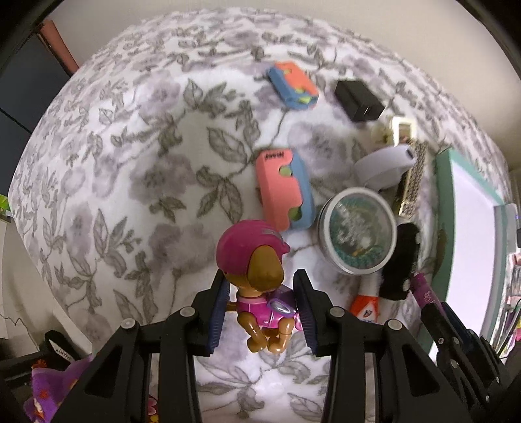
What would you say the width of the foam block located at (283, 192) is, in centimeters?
Approximately 4.3cm
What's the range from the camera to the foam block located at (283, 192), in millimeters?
Approximately 156mm
